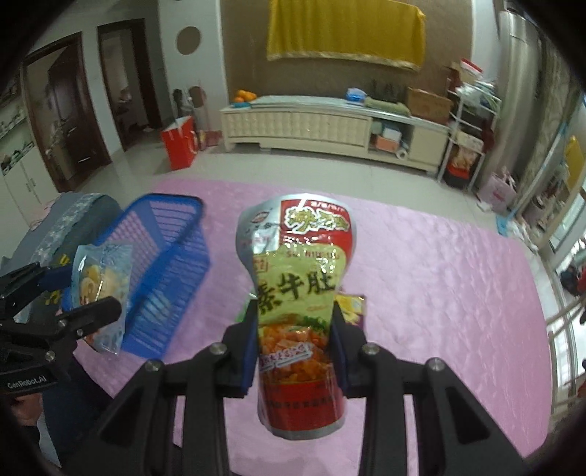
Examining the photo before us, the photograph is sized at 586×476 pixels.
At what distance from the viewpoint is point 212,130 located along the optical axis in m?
1.907

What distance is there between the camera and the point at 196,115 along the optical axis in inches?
68.07

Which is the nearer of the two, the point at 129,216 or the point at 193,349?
the point at 193,349

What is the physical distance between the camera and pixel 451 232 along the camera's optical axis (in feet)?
1.420

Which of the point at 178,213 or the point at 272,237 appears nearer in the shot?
the point at 272,237

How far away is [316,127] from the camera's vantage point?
1.408 m

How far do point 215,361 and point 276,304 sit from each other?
0.151 feet

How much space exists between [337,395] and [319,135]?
1625mm

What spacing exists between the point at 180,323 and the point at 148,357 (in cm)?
8.1

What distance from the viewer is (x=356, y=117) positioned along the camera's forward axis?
50.26 inches

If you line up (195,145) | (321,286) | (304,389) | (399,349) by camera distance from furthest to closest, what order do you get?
(195,145) > (399,349) > (321,286) > (304,389)

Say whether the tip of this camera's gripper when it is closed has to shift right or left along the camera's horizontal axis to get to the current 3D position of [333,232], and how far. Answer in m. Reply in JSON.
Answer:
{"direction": "right", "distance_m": 0.024}

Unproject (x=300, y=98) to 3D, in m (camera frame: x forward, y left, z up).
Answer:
(1.416, -0.050, 1.128)

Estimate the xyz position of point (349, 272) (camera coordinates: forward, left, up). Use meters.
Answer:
(0.374, -0.096, -0.042)

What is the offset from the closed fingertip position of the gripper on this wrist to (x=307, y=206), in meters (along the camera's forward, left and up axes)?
(0.021, -0.008, 0.065)

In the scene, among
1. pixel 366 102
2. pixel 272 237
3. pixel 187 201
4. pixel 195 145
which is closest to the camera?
pixel 272 237

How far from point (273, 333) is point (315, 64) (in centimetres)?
189.6

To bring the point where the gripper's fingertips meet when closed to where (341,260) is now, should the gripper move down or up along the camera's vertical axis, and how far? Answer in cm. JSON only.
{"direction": "up", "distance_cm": 3.0}

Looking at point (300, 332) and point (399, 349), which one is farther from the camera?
point (399, 349)

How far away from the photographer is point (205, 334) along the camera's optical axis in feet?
0.998

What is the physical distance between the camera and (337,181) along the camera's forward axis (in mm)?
1342

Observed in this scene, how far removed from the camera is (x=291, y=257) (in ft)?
0.404

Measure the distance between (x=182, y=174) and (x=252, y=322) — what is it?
1.757 meters

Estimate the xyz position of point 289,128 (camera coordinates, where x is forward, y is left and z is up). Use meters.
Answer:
(1.459, 0.026, 0.867)

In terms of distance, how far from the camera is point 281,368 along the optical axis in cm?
9.5

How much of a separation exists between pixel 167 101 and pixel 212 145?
176.1 cm

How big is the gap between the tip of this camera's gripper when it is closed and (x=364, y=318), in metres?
0.227
